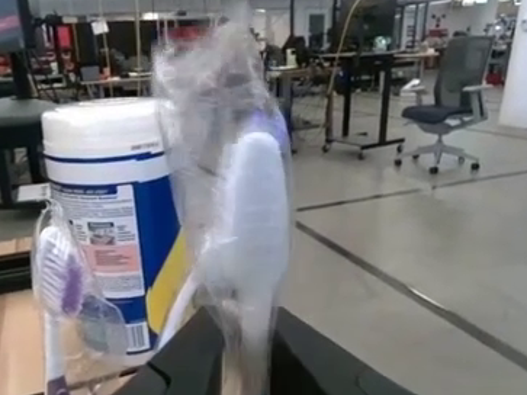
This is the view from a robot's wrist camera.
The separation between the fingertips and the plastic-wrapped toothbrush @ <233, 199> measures 3 centimetres.
